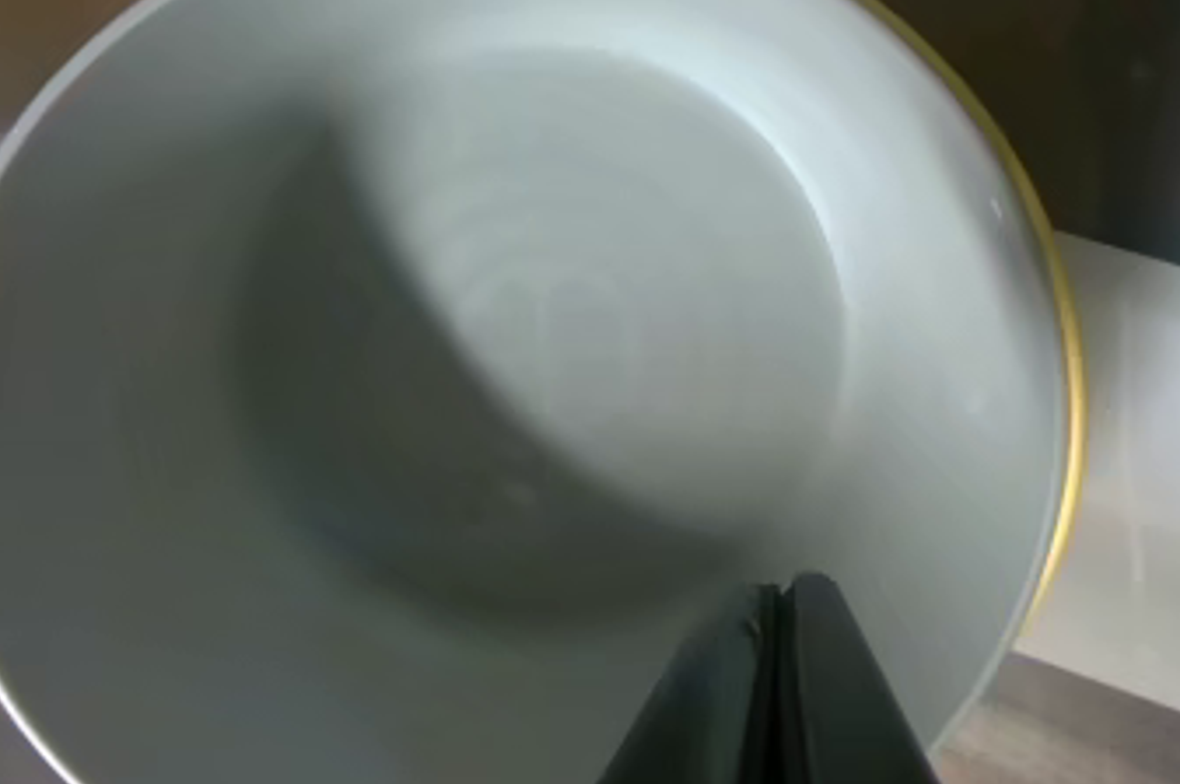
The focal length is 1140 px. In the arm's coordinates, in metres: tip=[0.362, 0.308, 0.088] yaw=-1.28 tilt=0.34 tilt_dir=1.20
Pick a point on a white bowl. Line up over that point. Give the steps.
White bowl: at (505, 313)
Spot straight below the gripper: (868, 456)
Offset right in the picture ~ -0.045 m
Offset up in the picture ~ 0.016 m
Picture right, in the arm's axes = (cos(yaw), sin(yaw)) = (cos(-1.28), sin(-1.28)) = (0.287, -0.958)
Picture up, in the arm's axes = (-sin(yaw), cos(yaw)) = (0.958, 0.287)
Move = offset right * picture right + offset up * picture up = -0.045 * (0.287, -0.958) + 0.016 * (0.958, 0.287) = (0.002, 0.048) m
New position = tip + move = (0.362, 0.308) + (0.002, 0.048) = (0.364, 0.356) m
Distance to move = sqrt(0.002**2 + 0.048**2) = 0.048 m
Already lined up (within 0.02 m)? 0.048 >= 0.02, so no
